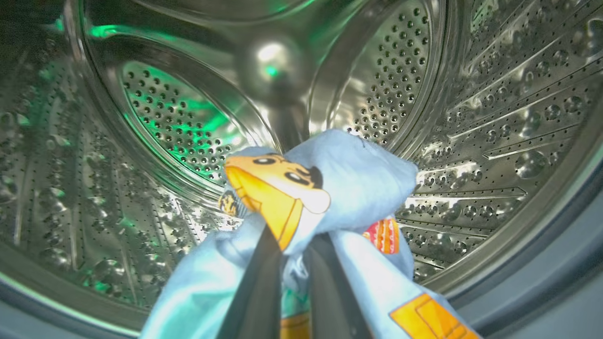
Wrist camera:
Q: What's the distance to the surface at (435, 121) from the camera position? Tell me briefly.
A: 327 millimeters or so.
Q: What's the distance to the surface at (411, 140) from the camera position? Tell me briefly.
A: 349 millimeters or so.
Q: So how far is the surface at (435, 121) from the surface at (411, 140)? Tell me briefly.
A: 41 millimeters
